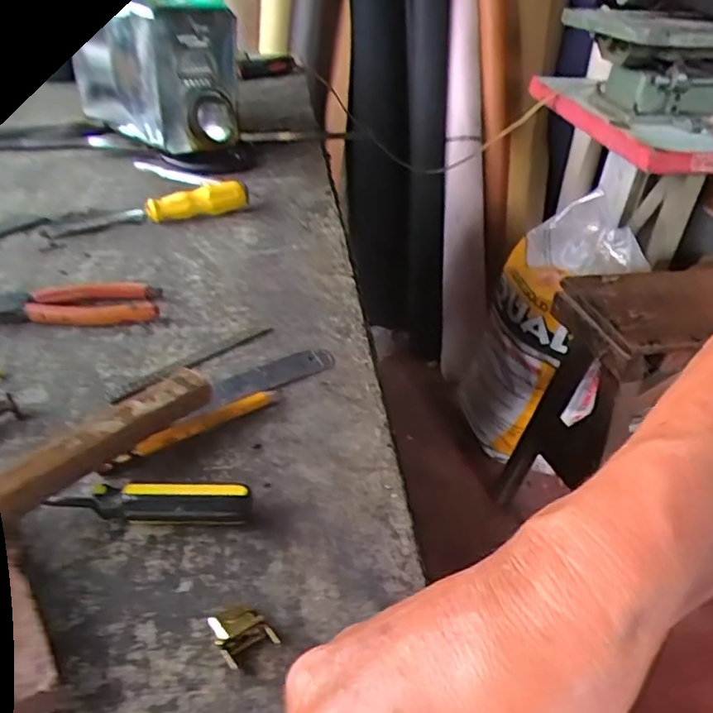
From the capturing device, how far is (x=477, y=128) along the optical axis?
1754 millimetres

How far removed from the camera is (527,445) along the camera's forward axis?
1307 mm

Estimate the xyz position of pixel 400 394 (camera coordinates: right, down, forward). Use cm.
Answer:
(12.3, 10.7, 178.9)

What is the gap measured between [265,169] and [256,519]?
56.3 cm

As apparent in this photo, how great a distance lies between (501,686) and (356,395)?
0.311 meters

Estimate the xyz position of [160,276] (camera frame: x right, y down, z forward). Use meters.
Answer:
(-0.179, -0.073, 0.586)

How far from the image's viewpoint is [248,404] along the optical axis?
42.8cm

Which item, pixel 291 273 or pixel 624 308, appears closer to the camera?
pixel 291 273

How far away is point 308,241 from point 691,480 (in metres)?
0.520

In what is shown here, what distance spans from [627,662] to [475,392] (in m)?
1.492

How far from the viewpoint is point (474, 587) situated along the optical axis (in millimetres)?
169

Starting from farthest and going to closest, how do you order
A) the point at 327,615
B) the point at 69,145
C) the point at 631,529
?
the point at 69,145 → the point at 327,615 → the point at 631,529

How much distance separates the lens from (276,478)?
38.3 cm

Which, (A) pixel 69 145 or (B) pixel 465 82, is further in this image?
(B) pixel 465 82

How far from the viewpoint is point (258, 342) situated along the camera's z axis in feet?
1.638

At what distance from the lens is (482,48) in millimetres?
1819

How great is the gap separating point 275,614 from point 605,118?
1.265 metres

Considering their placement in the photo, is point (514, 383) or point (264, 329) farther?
point (514, 383)

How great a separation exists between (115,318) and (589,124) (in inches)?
43.62

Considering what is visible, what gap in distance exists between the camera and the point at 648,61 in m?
1.231

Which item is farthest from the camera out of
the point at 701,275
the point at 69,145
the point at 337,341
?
the point at 701,275

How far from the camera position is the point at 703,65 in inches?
49.22

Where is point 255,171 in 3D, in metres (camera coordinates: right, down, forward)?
(-0.126, -0.230, 0.800)
